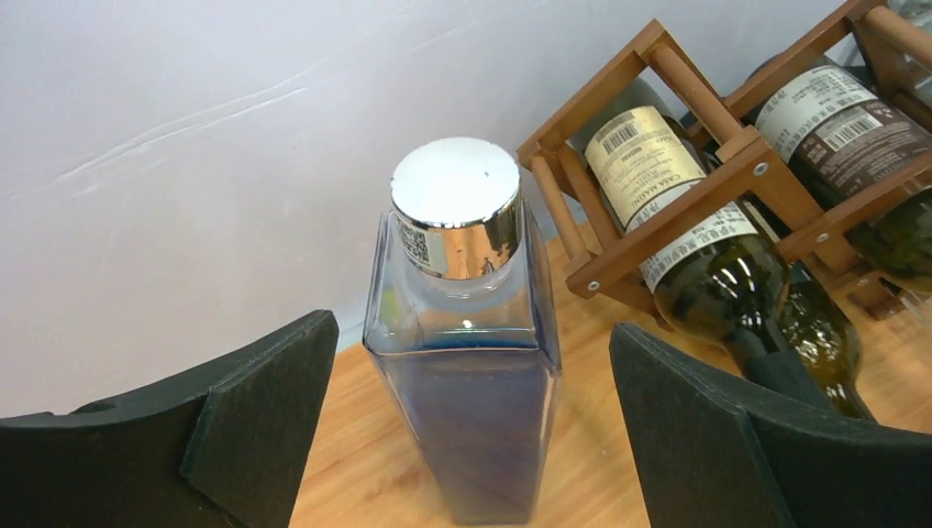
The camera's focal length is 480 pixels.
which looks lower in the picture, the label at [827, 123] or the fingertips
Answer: In the picture, the fingertips appear lower than the label at [827, 123].
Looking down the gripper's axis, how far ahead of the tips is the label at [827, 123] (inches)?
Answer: Estimated 8.3 in.
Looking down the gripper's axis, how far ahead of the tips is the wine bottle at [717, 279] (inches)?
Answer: Estimated 3.3 in.
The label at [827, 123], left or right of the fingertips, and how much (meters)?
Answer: Close to 0.242 m to the right.
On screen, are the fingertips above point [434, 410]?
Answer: Yes.
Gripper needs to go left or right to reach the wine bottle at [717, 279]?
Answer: For the wine bottle at [717, 279], it's right.
